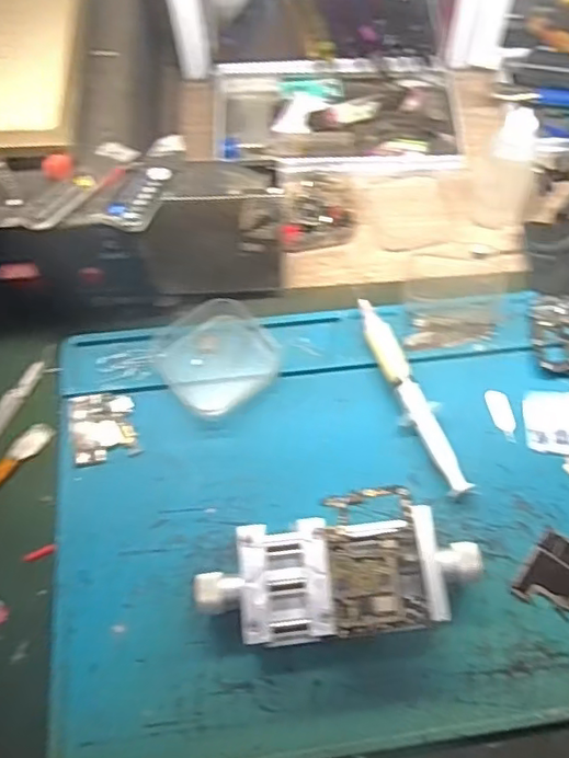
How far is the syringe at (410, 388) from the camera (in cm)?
38.1
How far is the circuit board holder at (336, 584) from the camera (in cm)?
32.8
